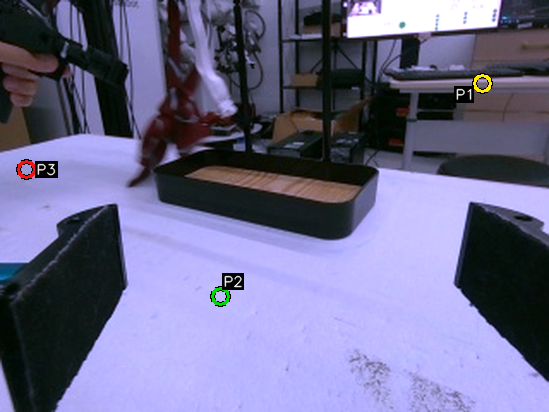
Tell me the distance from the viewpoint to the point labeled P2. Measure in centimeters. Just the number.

22.0

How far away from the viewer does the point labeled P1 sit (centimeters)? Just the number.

123.8

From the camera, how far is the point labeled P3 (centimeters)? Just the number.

47.7

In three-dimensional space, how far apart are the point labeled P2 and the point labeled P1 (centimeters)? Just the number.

131.5

